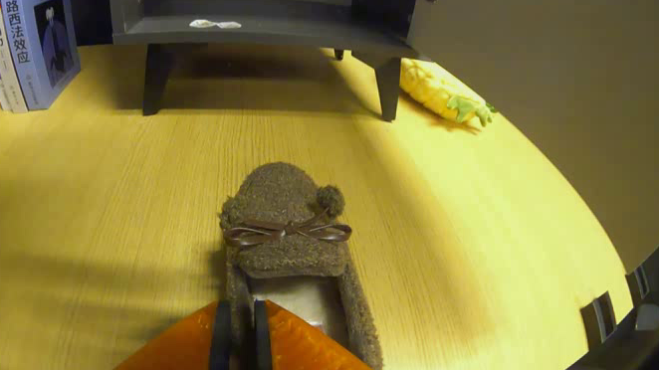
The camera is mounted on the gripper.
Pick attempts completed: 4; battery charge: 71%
### how far apart the small white scrap near (208, 24) and the yellow plush toy near (444, 93)
A rough figure will do. Don't use digits.
thirty-three centimetres

### Find the distance between the surface at (463, 63) and the camera. A rough figure will do. Don't use digits.
twenty-six centimetres

### Is it the case that the wooden table near (51, 216) is closer to the camera than the yellow plush toy near (444, 93)? Answer yes or no.
yes

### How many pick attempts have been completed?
4 attempts

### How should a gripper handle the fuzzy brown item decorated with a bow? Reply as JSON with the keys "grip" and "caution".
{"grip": "close gently on the soft fuzzy side", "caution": "avoid snagging the bow or the pom-pom"}

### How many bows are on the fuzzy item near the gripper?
There is one bow.

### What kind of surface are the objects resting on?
A light wood-grain tabletop

### How far off is the small white scrap near (208, 24) from whoever took this picture? A rough figure will do. Don't use digits.
twenty-eight centimetres

